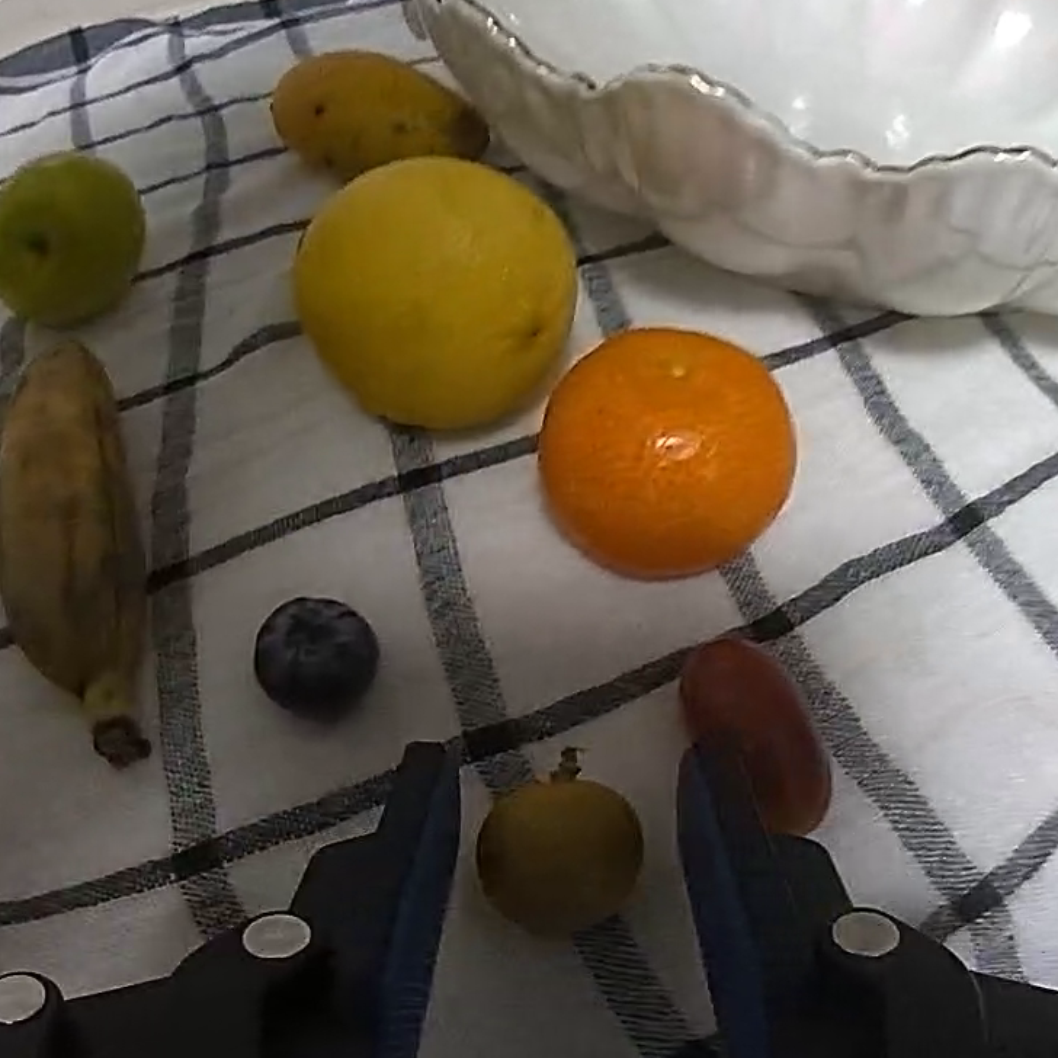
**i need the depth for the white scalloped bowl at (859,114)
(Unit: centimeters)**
29.3

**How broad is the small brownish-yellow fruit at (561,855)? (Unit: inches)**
1.0

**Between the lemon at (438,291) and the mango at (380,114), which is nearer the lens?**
lemon

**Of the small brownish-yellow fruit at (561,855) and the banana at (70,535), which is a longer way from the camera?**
banana

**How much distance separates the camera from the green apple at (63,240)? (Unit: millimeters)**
197

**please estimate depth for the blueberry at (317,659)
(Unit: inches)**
5.5

